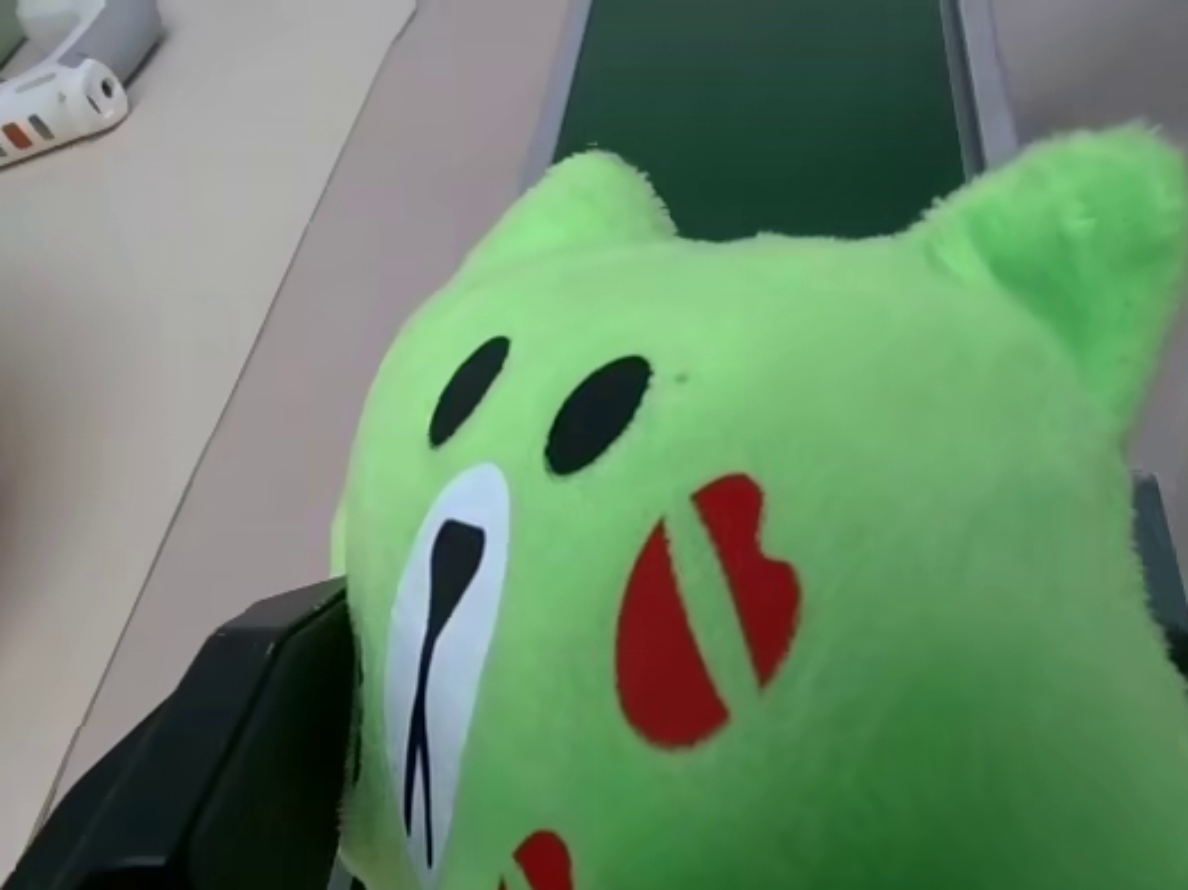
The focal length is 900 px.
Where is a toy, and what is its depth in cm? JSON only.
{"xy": [782, 750], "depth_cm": 5.8}
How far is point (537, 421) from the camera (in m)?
0.073
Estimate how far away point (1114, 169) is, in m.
0.065
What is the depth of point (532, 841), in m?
0.067
